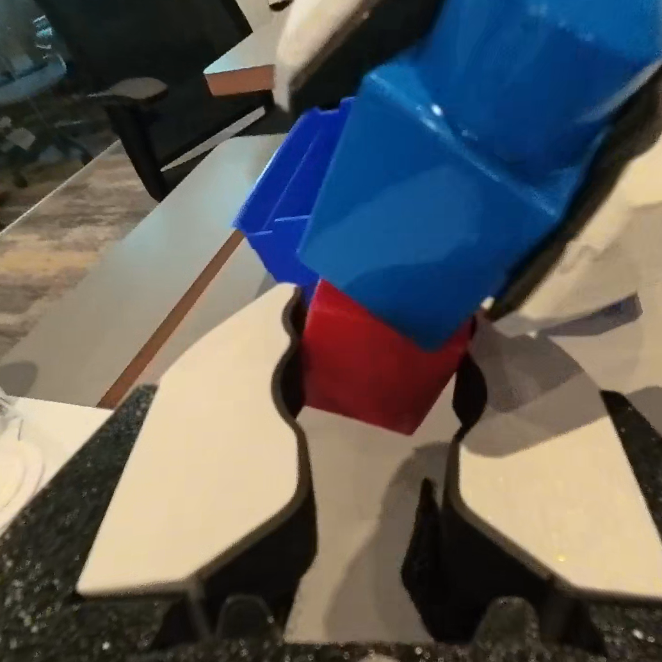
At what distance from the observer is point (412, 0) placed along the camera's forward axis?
0.068 meters

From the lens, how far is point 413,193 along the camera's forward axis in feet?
0.229

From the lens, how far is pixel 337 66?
69 mm

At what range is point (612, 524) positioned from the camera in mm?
67

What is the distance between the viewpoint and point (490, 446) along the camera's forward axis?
79 millimetres

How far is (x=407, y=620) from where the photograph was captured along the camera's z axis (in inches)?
10.21

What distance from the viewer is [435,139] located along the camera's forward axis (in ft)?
0.208

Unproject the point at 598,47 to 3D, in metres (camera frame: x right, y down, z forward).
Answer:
(0.028, -0.030, 0.052)

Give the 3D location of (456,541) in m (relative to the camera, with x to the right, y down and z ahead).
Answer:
(0.018, 0.030, 0.072)

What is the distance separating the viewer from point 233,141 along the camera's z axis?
801mm

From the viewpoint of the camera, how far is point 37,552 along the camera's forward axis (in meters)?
0.069

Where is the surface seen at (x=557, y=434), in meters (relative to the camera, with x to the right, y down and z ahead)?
(0.038, 0.017, 0.081)
